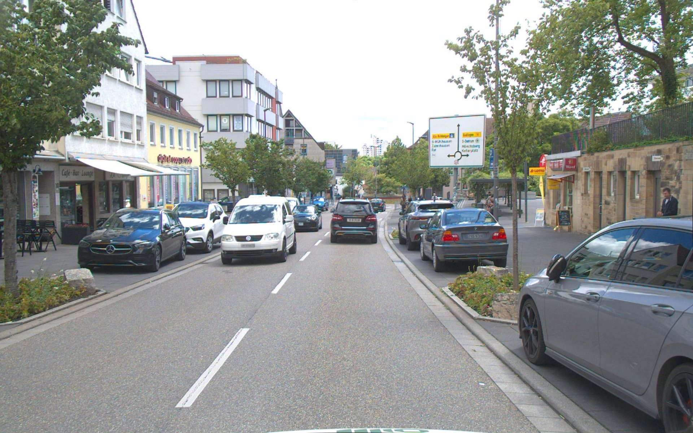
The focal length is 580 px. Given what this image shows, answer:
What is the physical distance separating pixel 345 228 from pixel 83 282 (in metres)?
13.1

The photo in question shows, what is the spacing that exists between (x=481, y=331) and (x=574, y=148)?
21.9m

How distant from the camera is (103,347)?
6751mm

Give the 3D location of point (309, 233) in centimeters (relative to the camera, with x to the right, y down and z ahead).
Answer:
(-218, 101, 3006)

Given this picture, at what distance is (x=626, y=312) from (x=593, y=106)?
923 inches

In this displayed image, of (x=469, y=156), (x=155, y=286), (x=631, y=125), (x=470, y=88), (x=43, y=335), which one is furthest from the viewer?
(x=469, y=156)

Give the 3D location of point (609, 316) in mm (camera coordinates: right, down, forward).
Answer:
(1913, 736, 4336)

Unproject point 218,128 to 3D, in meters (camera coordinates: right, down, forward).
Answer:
(-14.98, -8.93, 65.07)

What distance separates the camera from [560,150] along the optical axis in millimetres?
29398

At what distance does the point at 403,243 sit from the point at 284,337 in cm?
1629

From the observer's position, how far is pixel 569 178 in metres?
27.8

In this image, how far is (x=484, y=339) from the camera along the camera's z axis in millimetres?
7165

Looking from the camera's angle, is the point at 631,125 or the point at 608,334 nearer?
the point at 608,334

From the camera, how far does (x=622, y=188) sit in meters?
20.4

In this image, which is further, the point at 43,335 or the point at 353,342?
the point at 43,335

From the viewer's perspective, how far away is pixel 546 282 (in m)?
5.70

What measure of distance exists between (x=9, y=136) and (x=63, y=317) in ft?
9.51

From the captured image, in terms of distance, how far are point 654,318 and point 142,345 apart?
211 inches

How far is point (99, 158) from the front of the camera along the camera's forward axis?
79.2 feet

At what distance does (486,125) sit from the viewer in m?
23.0

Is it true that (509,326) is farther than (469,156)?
No

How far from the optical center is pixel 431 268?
14.6 metres

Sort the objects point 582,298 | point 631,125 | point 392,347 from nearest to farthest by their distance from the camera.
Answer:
point 582,298, point 392,347, point 631,125
